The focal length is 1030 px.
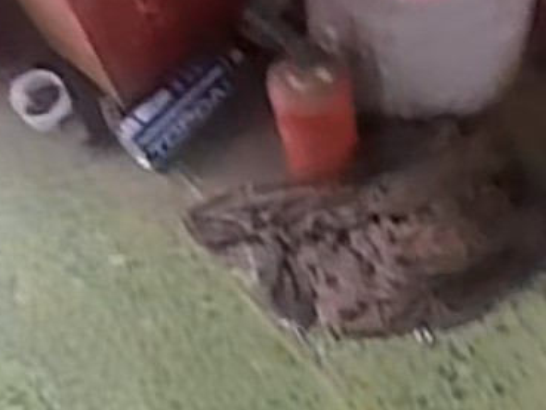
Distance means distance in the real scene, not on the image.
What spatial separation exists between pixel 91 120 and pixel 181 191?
0.142 metres

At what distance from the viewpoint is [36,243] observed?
1.286m

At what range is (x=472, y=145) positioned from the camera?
115.7cm

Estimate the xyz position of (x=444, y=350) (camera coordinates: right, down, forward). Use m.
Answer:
(0.199, 0.169, 1.180)

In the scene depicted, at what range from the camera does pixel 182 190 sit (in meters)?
1.302

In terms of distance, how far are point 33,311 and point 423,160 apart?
1.617 feet

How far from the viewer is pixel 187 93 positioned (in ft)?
4.189

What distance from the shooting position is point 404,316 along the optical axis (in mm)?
1176

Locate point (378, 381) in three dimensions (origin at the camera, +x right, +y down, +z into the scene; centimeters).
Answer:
(12.1, 20.3, 117.4)

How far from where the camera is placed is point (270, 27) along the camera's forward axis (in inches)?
42.64

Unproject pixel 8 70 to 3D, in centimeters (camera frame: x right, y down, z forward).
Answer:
(-33.4, -17.0, 137.4)

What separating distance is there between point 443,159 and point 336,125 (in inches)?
5.13

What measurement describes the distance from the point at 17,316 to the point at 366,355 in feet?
1.363

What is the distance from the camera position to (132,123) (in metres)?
1.262

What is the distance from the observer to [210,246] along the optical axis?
4.121 feet

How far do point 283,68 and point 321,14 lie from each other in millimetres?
87

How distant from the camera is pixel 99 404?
1.206 metres

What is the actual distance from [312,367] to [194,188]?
27.8 centimetres
